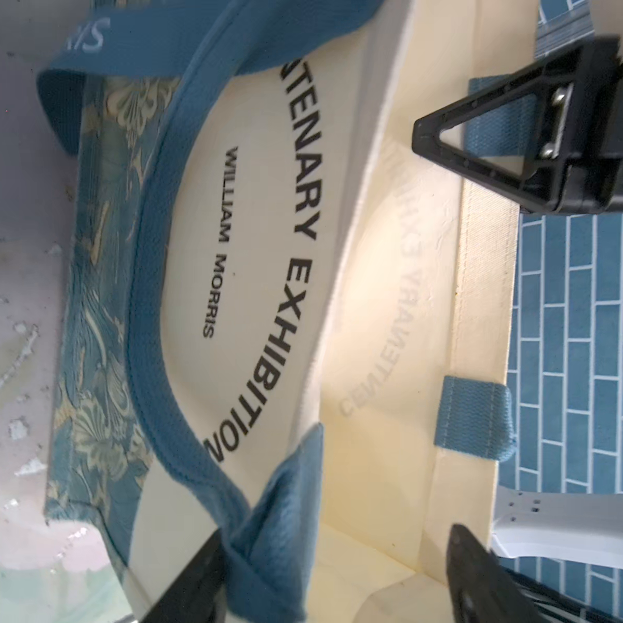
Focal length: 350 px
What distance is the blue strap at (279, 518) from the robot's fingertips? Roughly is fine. approximately 25mm
